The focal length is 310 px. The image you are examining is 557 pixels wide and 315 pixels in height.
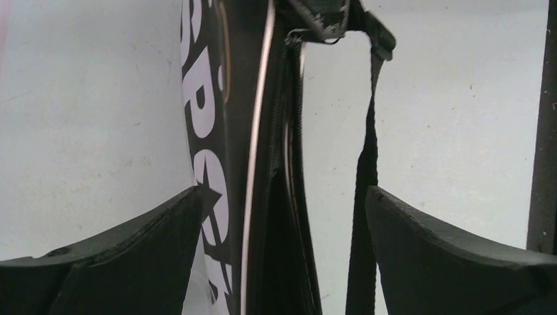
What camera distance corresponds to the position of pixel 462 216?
27.6 cm

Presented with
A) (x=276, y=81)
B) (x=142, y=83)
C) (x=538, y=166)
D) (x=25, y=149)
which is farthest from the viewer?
(x=25, y=149)

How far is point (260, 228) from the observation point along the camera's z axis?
0.15 metres

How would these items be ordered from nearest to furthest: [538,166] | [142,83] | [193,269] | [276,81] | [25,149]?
1. [276,81]
2. [538,166]
3. [193,269]
4. [142,83]
5. [25,149]

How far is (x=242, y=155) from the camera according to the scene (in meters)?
0.16

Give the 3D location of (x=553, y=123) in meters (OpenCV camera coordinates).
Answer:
(0.243, -0.030, 0.259)

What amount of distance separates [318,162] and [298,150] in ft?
0.54

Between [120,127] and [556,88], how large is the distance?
47.4 cm

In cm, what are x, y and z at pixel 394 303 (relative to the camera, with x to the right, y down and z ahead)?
(4.2, 5.3, 10.9)

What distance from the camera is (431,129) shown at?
28.8 cm

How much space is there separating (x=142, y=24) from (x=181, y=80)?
10.1 centimetres

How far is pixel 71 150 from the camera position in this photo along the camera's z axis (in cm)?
42.6

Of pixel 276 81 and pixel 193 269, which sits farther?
pixel 193 269

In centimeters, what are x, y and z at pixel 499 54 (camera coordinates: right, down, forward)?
(20.5, -9.5, 27.3)

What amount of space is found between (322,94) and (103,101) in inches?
11.62

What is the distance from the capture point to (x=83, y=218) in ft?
1.35

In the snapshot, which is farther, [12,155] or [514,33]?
[12,155]

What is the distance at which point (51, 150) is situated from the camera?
1.434ft

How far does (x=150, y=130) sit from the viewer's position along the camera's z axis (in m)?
0.39

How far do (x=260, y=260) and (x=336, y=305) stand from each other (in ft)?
0.63

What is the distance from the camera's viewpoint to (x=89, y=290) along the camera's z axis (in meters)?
0.07

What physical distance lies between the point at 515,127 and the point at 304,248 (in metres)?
0.24
